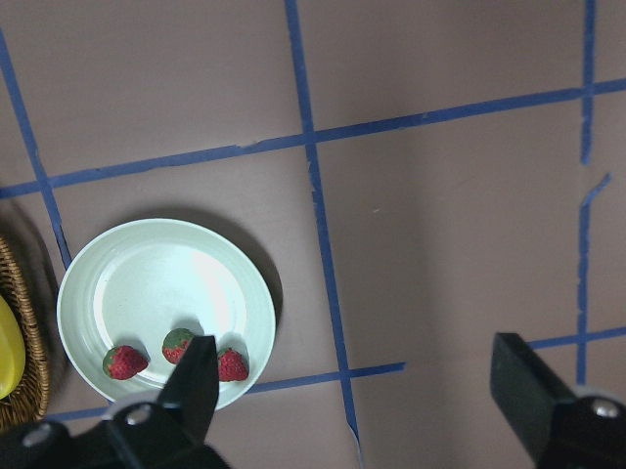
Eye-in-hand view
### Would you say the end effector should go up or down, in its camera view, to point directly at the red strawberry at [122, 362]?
Needs to go down.

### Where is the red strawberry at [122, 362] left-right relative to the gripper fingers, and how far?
From here, 7.8 inches left.

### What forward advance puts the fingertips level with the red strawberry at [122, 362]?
Looks like 9.2 inches.

